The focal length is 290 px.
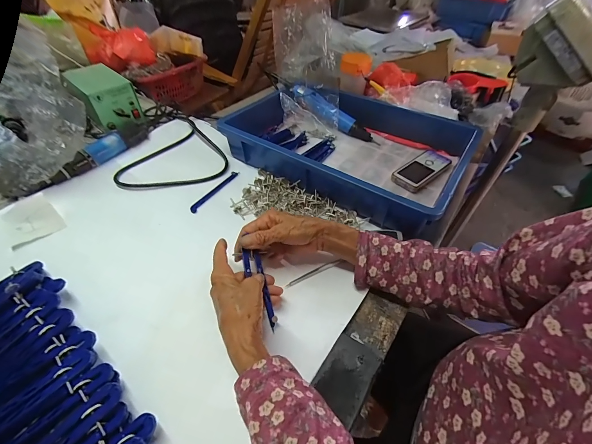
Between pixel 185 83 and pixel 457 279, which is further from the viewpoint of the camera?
pixel 185 83

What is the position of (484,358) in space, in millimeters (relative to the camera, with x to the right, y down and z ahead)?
(173, 126, 264)

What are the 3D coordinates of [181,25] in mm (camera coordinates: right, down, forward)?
(-664, -1136, 1666)

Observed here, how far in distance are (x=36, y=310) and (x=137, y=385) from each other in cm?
14.6

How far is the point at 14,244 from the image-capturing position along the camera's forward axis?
43.6 cm

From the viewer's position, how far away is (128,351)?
333 millimetres

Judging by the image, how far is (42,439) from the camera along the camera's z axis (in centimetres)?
25.1

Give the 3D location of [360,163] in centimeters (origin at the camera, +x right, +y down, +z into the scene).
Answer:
(13.2, -11.9, 58.6)

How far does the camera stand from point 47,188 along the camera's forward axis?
52.8cm

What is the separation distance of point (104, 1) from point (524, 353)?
4.603 ft

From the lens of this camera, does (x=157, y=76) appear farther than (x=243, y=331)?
Yes

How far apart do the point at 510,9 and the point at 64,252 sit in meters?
1.652

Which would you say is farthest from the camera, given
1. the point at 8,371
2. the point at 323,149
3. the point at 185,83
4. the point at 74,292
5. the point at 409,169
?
the point at 185,83

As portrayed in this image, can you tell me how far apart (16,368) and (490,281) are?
50.2cm

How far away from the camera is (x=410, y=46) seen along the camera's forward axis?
0.810 meters

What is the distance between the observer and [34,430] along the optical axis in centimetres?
25.6

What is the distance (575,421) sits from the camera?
7.06 inches

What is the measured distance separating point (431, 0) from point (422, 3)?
0.037 m

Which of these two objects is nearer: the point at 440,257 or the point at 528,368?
the point at 528,368

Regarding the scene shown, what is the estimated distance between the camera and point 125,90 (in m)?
0.652

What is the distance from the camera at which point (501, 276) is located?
0.991ft

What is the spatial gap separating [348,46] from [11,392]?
999mm

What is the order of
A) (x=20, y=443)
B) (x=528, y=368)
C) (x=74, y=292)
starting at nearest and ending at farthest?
(x=528, y=368) < (x=20, y=443) < (x=74, y=292)
